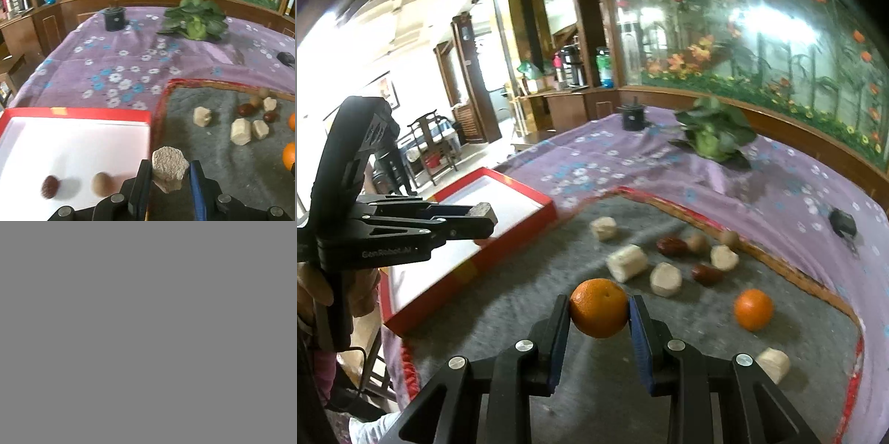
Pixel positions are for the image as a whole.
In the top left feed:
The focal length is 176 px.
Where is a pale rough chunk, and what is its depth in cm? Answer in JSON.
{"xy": [169, 163], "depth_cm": 11.7}
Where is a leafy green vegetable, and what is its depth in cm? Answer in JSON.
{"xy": [196, 18], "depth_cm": 36.5}
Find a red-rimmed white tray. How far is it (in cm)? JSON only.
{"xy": [63, 138], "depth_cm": 21.0}
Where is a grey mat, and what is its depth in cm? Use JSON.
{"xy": [229, 180], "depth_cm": 19.4}
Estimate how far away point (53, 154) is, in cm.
19.2
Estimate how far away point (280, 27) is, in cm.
112.0
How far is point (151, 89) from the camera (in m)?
0.288
